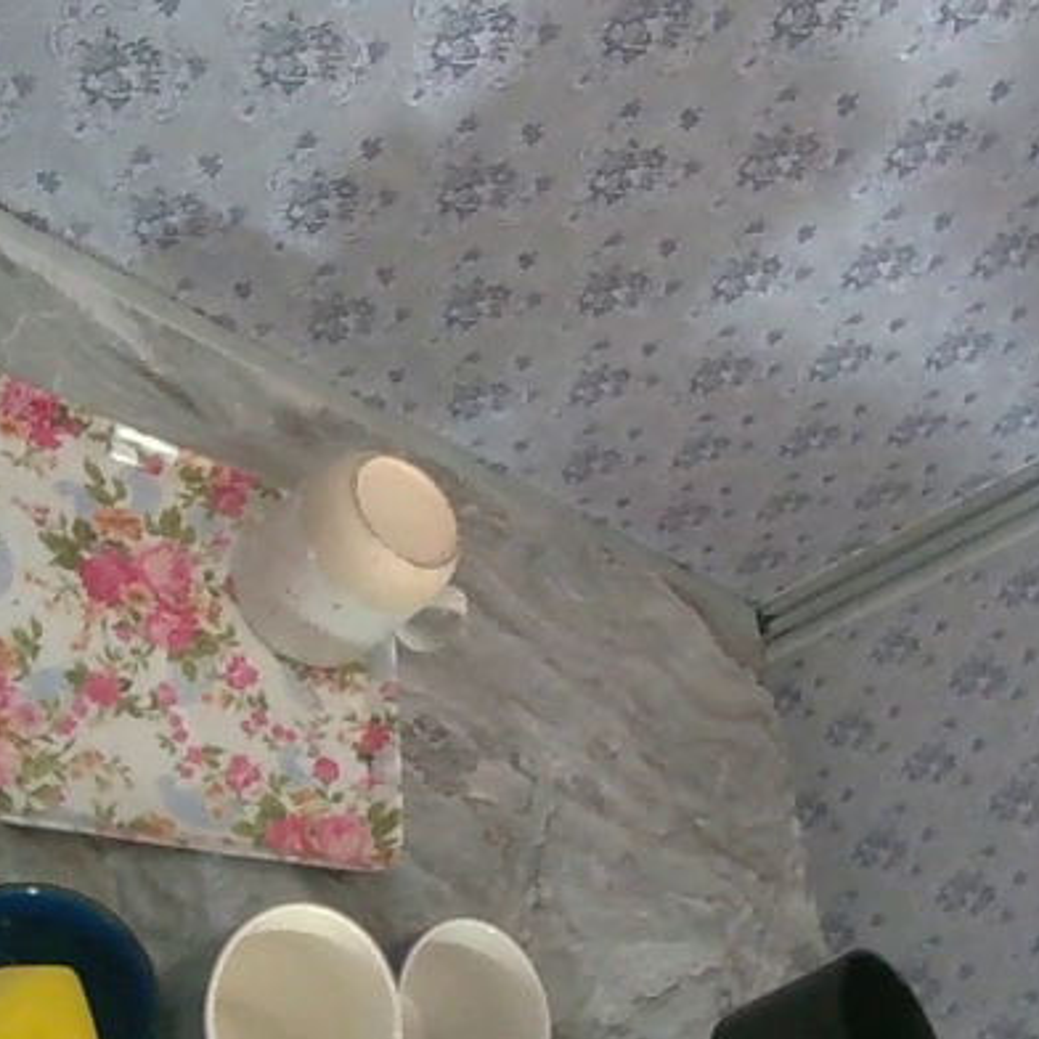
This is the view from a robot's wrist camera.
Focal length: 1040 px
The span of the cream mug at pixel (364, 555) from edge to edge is 0.122 meters.
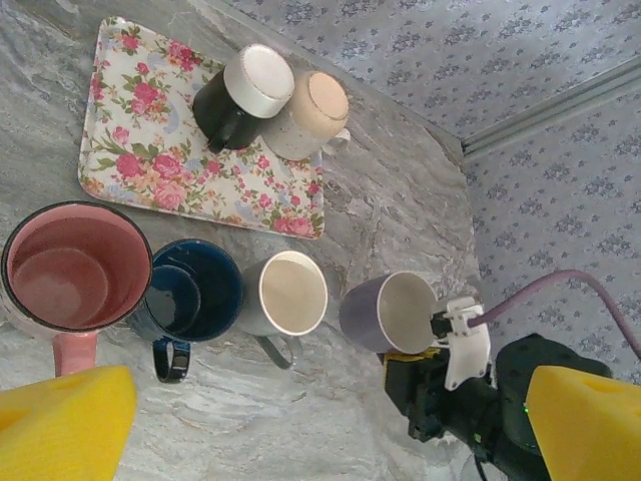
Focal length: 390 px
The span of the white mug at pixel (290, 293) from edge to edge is 0.096 meters.
